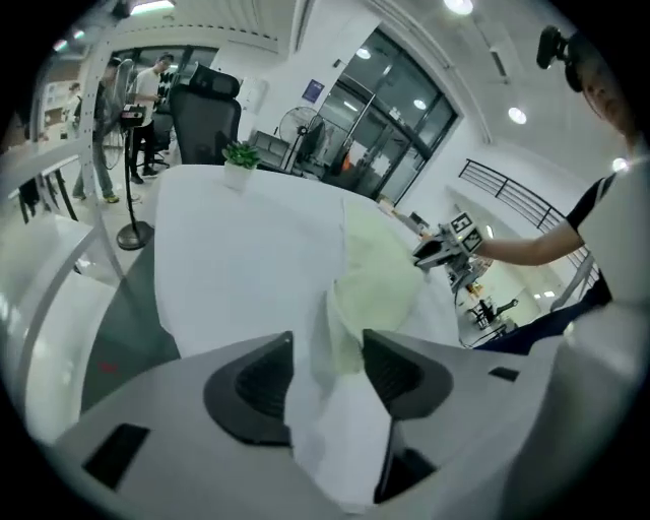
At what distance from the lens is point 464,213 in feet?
1.002

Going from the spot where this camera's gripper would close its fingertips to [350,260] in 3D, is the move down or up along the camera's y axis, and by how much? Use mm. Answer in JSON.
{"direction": "up", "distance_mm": 52}

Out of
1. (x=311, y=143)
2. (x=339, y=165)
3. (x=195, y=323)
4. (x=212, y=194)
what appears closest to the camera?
(x=195, y=323)

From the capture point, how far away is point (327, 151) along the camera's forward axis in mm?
3148

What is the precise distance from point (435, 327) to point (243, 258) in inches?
13.44

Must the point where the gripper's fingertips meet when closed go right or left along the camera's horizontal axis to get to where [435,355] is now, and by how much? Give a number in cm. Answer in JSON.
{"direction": "right", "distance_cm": 4.1}

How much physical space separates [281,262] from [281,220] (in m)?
0.102

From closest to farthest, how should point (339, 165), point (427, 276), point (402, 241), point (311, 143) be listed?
point (427, 276) → point (402, 241) → point (311, 143) → point (339, 165)

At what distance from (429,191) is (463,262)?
5343 millimetres

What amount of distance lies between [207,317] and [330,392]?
114 millimetres

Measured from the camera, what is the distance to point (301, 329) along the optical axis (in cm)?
13.2

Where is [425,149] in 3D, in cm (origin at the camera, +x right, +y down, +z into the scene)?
(299.1, -329.7, 350.3)

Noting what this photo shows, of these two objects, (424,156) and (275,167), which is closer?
(275,167)

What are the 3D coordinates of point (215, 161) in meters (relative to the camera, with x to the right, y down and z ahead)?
(-0.640, -0.573, 0.691)

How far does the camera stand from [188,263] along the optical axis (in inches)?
4.61

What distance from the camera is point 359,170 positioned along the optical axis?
143.46 inches

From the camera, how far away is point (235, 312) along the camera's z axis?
0.113 meters

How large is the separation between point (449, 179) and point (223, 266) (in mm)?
6346

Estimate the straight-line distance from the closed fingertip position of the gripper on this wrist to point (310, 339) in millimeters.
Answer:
34

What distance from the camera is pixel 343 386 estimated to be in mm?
107

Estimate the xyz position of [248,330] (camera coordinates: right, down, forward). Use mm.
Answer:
(-61, 57, 108)

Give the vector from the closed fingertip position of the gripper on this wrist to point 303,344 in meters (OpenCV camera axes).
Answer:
(-0.027, 0.021, 0.012)

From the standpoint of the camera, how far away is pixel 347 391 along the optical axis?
10.5cm

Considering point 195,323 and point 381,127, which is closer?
point 195,323

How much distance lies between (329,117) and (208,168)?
3742 mm

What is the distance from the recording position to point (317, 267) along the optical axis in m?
0.210
